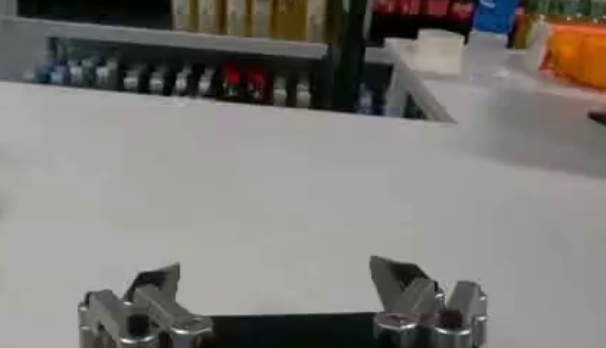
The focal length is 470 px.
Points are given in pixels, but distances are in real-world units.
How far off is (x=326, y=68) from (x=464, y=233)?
95.0 cm

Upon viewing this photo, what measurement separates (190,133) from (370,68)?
0.975 m

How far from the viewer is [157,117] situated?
0.557m

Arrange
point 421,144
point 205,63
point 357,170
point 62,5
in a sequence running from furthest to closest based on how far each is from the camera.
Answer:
1. point 205,63
2. point 62,5
3. point 421,144
4. point 357,170

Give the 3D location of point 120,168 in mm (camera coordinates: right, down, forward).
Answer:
(-178, -5, 444)

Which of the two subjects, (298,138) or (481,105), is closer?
(298,138)

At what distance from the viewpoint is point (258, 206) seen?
1.372 ft

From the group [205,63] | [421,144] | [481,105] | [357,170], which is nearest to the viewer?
[357,170]

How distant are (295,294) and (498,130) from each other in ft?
1.481

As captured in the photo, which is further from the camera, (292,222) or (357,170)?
(357,170)

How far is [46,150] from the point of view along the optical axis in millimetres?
457

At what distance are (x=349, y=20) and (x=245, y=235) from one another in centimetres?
92.2

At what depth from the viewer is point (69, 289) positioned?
303 mm

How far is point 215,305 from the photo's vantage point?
309 millimetres

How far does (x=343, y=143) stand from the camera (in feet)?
1.819

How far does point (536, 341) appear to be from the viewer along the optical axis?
32.2cm

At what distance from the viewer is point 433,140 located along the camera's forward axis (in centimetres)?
59.7

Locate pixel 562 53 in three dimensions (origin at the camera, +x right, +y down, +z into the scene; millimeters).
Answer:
(502, -234, 950)

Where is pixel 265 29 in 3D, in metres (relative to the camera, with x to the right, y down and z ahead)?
(-0.104, -0.394, 1.275)

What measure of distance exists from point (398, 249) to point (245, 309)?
143 mm

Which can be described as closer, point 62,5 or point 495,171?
point 495,171

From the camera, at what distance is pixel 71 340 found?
0.881ft

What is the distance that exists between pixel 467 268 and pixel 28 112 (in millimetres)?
498
